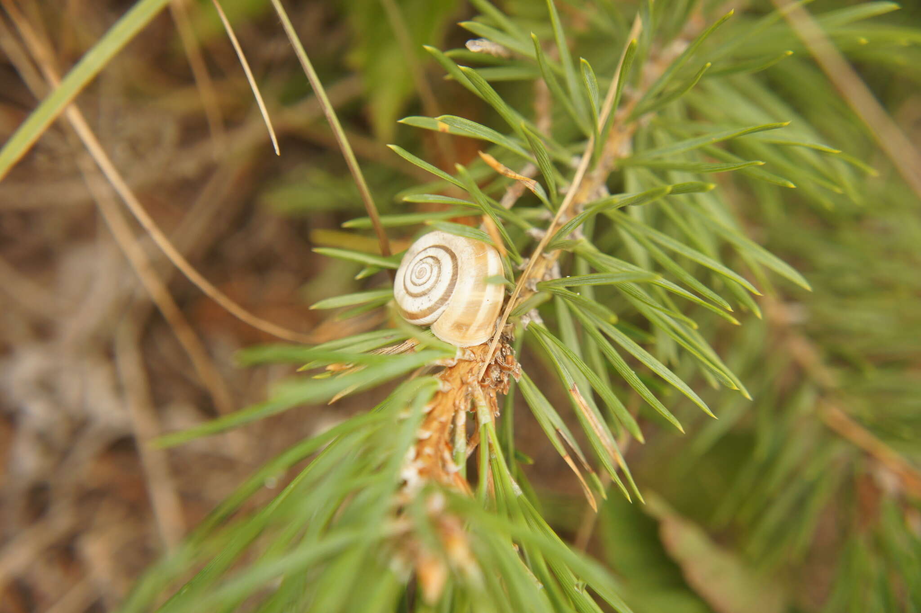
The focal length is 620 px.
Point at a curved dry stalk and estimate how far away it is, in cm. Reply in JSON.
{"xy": [565, 201], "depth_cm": 8.2}
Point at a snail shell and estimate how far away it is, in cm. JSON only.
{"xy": [450, 287], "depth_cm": 7.3}
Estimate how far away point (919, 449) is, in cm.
11.6
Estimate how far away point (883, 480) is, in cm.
11.7
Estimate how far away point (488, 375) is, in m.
0.077
